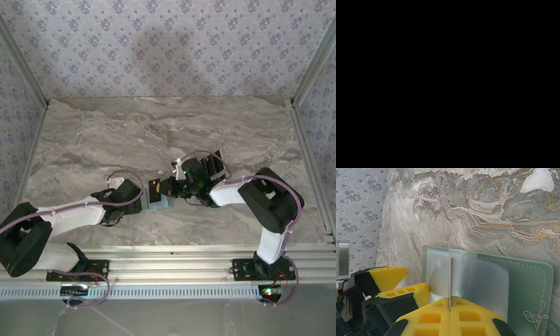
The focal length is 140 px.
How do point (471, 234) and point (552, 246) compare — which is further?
point (471, 234)

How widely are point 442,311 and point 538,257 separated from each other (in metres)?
0.07

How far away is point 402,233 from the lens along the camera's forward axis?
1.028ft

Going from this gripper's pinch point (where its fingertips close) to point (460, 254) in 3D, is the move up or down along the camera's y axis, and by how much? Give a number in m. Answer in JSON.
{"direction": "up", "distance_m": 0.033}

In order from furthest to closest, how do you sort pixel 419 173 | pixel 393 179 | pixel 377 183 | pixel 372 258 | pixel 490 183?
pixel 372 258, pixel 377 183, pixel 393 179, pixel 419 173, pixel 490 183

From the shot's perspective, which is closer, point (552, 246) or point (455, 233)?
point (552, 246)

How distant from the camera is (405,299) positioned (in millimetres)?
141

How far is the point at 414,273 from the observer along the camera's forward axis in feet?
0.82

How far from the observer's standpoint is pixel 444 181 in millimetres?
188

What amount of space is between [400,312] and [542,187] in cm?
16.1

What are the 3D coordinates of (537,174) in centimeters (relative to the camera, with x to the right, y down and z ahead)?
(6.2, -5.4, 9.5)

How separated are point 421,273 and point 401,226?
15.2 cm

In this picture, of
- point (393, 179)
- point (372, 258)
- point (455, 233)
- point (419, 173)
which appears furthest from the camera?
point (372, 258)

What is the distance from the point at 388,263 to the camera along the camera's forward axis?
15.62 inches

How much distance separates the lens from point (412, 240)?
262mm

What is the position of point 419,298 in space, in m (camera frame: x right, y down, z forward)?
(-0.032, 0.051, 0.153)

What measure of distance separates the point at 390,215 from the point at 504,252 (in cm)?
38.8

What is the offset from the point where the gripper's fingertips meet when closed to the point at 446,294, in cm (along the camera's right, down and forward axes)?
(-0.4, 1.0, 5.4)

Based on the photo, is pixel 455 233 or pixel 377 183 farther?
pixel 377 183

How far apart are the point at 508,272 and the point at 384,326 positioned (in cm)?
12.9

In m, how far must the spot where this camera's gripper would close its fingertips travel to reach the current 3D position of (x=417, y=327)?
0.04

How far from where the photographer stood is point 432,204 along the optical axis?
0.688 ft

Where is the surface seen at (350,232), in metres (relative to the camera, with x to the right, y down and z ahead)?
(-0.376, -0.075, 0.517)

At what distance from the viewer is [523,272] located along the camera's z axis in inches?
3.83

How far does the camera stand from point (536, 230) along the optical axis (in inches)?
3.67

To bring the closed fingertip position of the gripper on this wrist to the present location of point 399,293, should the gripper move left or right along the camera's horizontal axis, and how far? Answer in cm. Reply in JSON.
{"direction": "left", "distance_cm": 5.5}

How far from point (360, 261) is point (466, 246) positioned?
57.4 centimetres
